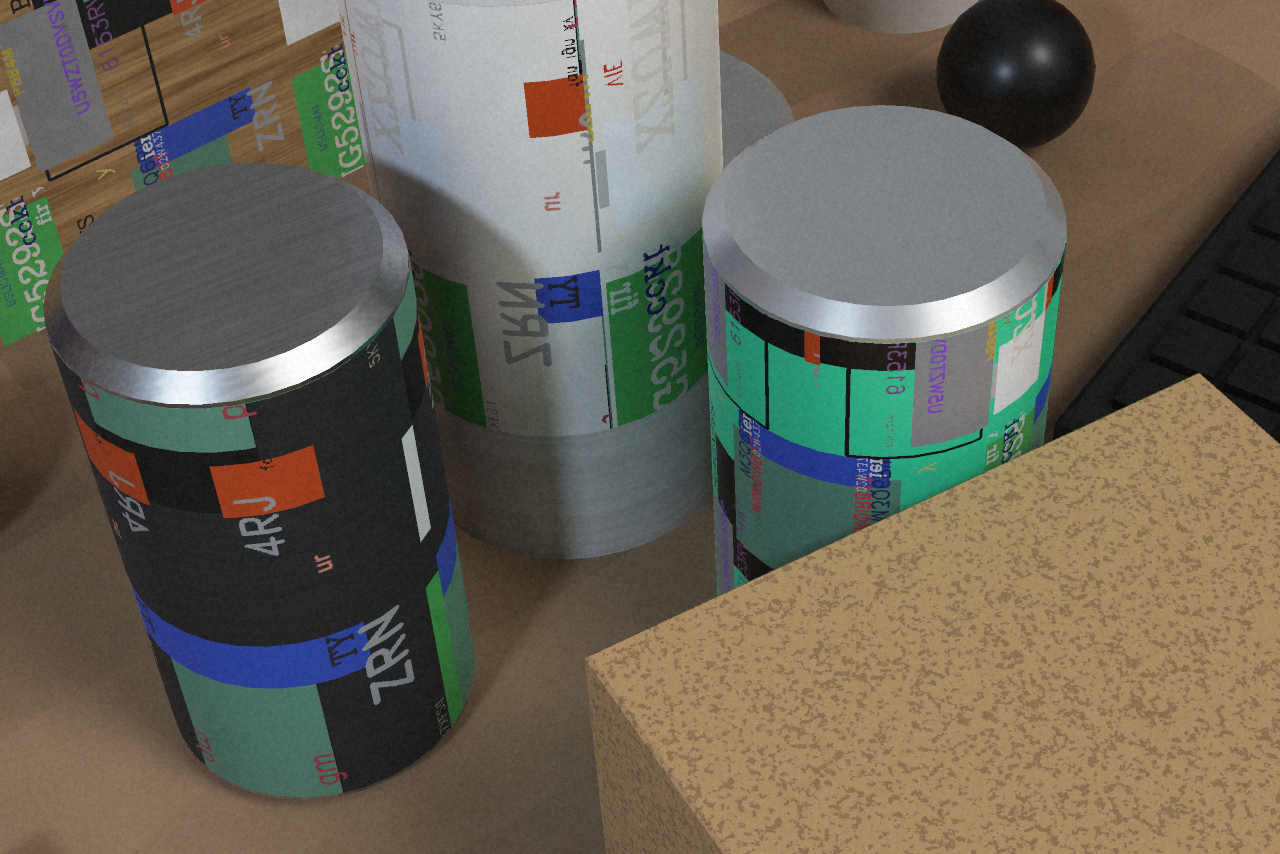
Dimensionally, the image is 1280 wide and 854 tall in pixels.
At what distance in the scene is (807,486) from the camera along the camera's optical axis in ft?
1.299

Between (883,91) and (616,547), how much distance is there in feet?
0.627

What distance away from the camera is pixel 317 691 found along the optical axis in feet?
1.373

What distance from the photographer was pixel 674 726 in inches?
13.65

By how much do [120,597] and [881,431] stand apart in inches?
7.88

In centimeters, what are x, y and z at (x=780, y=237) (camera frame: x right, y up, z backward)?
(2.5, 3.4, -38.0)

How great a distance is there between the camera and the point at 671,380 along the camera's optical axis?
1.526 feet

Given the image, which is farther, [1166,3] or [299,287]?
[1166,3]

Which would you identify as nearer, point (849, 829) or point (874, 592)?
point (849, 829)

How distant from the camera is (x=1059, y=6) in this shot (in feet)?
1.874

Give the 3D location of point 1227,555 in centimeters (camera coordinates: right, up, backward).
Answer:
(10.1, -2.2, -36.7)

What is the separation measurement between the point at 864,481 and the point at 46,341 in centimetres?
25.9

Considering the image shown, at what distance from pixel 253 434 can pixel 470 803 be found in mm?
113

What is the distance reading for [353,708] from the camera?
1.395 ft

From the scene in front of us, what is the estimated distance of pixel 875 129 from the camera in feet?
1.315

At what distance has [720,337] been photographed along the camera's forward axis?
39.2 centimetres

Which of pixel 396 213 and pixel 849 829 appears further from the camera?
pixel 396 213
